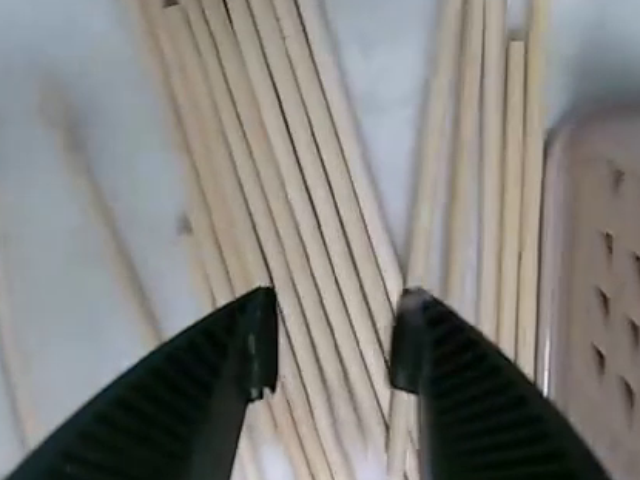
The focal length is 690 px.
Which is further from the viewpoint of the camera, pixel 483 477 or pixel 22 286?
pixel 22 286

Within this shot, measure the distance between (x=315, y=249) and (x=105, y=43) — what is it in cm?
7.8

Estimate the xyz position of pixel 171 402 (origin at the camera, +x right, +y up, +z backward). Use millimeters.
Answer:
(-22, -24, -103)

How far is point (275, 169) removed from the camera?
0.630ft

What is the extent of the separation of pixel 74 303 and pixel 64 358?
1.8cm

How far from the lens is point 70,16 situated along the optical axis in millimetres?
177

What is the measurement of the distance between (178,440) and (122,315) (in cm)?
11.3

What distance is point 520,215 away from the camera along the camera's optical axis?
20.1cm

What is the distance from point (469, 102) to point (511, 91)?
0.01 meters

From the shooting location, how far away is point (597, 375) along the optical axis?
18.0 cm

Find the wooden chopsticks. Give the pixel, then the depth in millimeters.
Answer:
[281,119], 187 millimeters

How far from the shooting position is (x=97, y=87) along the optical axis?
18.2 centimetres

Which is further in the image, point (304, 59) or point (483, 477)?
point (304, 59)

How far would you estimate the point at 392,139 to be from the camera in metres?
0.19

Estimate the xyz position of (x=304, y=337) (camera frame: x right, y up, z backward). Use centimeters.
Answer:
(-0.5, -2.9, -20.6)

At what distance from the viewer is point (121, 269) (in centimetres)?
19.7

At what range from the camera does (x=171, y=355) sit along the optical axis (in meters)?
0.11
